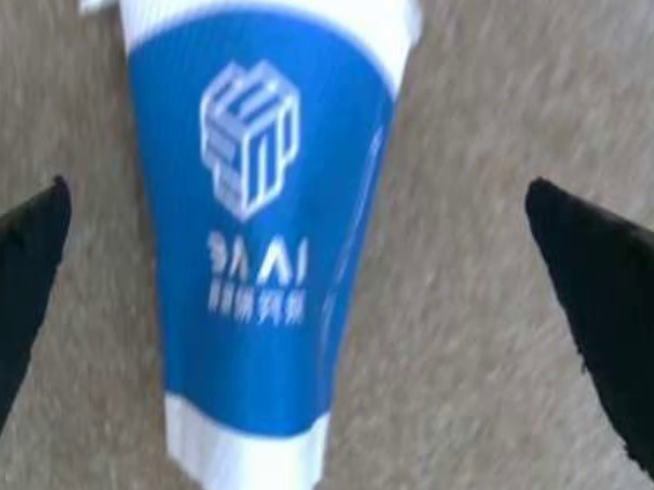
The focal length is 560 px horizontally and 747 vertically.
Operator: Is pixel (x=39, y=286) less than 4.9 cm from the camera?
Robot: no
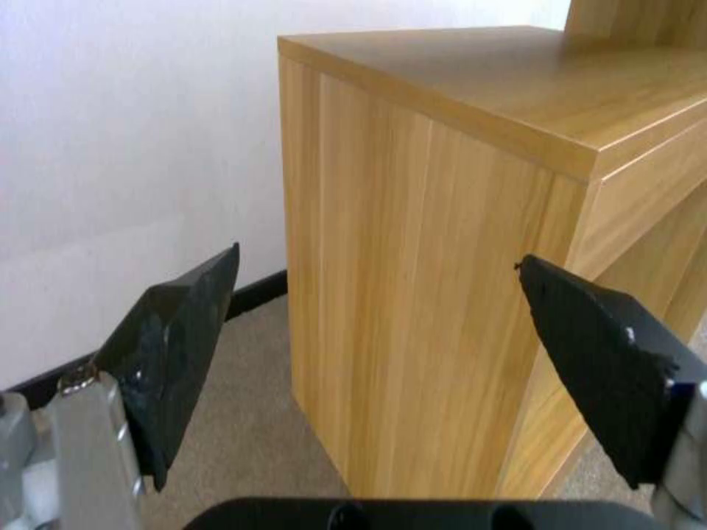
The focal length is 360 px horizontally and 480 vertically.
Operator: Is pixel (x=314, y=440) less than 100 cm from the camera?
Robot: yes
